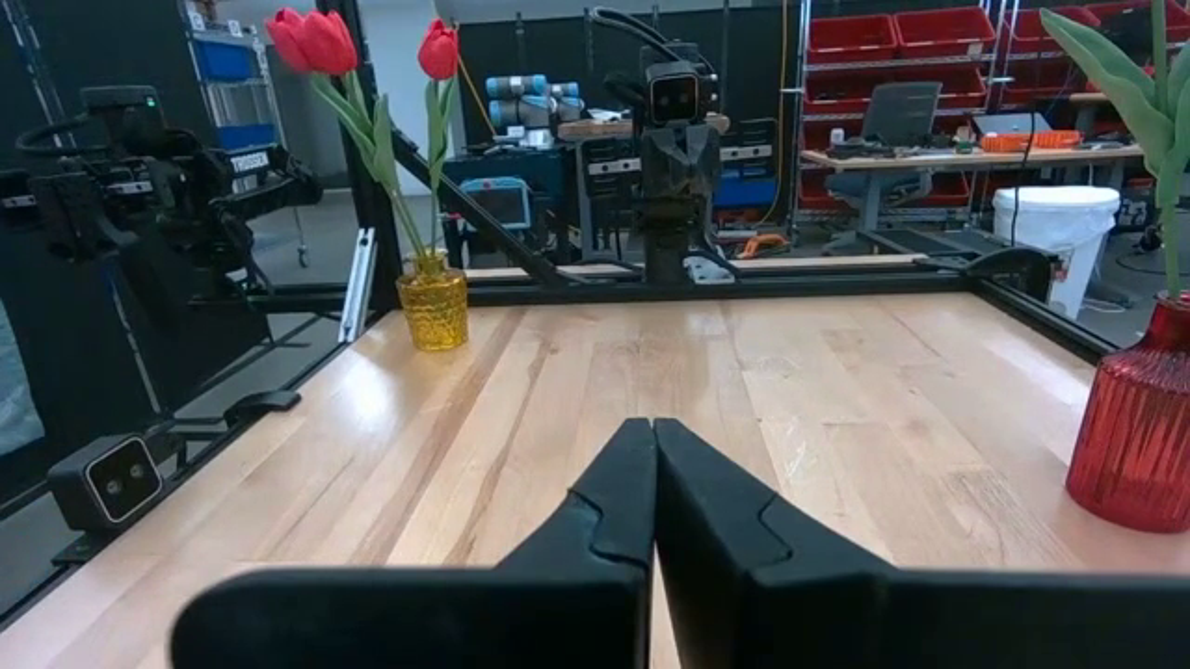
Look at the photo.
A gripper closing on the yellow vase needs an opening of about 6.6 centimetres.
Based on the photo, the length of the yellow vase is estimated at 9.9 centimetres.
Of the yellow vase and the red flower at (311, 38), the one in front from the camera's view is the red flower.
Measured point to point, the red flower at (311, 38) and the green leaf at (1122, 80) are 51.5 centimetres apart.
